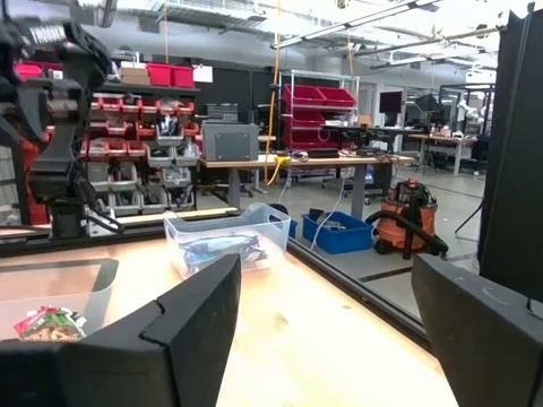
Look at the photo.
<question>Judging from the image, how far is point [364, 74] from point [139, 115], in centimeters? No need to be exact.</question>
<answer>Around 393 centimeters, point to point.</answer>
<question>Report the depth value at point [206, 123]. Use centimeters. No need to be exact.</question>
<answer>Close to 226 centimeters.</answer>
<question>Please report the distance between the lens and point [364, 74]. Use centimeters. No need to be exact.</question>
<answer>The camera is 523 centimeters from point [364, 74].</answer>
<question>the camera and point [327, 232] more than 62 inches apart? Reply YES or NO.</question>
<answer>YES</answer>
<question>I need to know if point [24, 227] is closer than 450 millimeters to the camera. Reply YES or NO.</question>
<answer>NO</answer>
